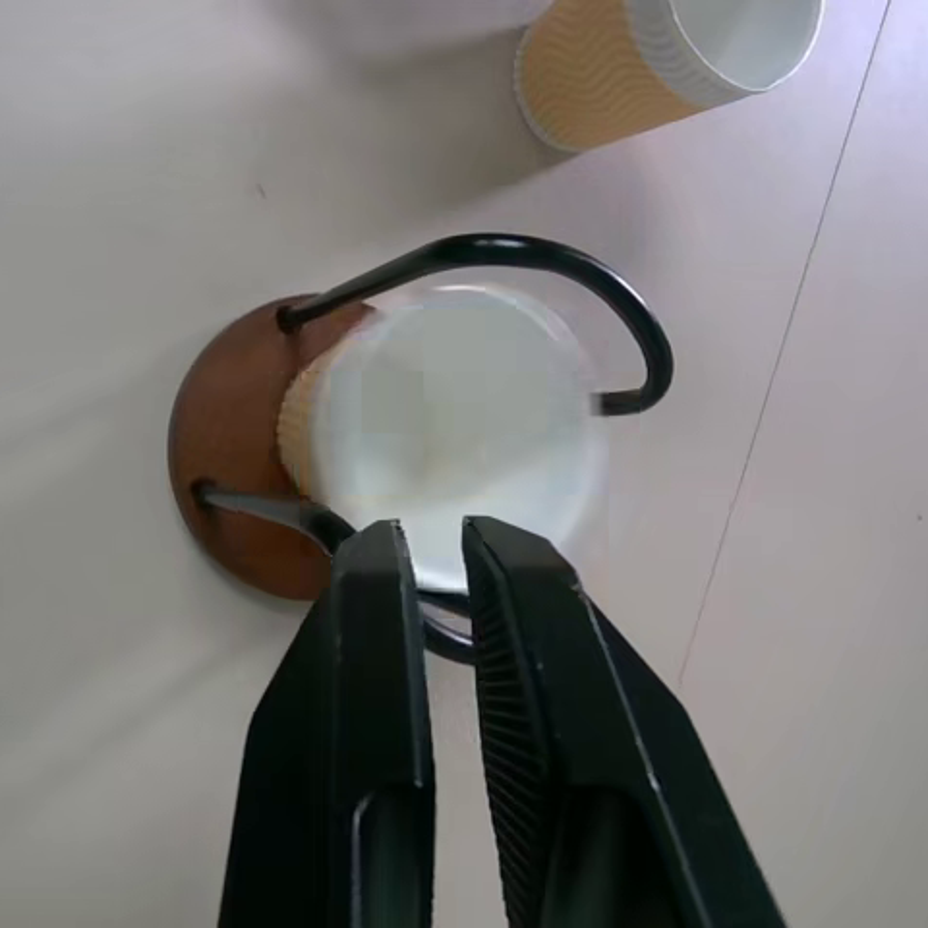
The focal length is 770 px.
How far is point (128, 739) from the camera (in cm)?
24.9
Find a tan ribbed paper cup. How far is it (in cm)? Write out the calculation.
Position in the image: (608, 68)
Edges: (517, 76), (789, 76)
Apparent size = 789 - 517 = 272 px
True size ≈ 9.7 cm
Depth = focal length · true size / apparent size = 770 · 9.7 / 272 = 27.5 cm
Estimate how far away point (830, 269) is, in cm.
40.2
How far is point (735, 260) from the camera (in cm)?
37.0
